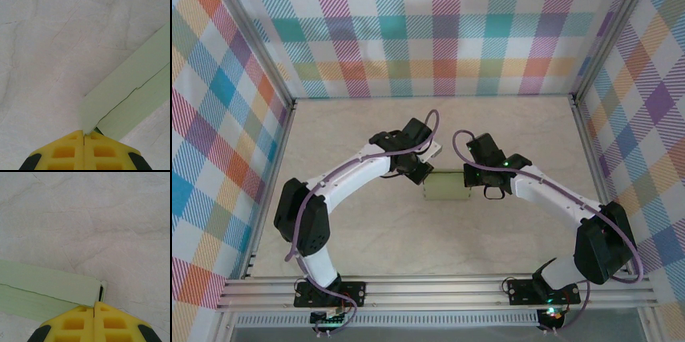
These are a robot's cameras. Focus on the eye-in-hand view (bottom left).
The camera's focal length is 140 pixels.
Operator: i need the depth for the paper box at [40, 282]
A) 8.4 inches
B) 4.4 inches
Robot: B
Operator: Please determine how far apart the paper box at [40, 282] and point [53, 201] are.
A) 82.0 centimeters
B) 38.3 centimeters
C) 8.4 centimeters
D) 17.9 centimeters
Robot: D
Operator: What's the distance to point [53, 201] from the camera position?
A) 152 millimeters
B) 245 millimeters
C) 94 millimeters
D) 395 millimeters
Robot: B
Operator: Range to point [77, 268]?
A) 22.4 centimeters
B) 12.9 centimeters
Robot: A
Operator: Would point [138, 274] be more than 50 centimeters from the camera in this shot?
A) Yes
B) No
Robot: B
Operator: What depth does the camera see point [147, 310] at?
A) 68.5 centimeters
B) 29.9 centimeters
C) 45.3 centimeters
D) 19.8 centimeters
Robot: D
